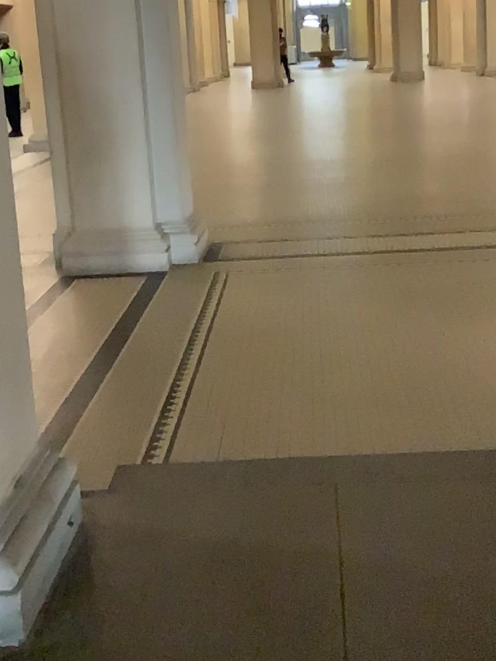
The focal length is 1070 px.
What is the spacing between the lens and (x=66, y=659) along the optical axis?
2772 mm

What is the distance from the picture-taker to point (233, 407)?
4.47 meters

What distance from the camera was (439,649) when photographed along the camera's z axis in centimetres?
269

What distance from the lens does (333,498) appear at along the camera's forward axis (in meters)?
3.57

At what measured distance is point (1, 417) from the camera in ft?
9.90

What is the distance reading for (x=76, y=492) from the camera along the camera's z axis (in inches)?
144

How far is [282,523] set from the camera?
342cm

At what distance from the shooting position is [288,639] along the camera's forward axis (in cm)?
279
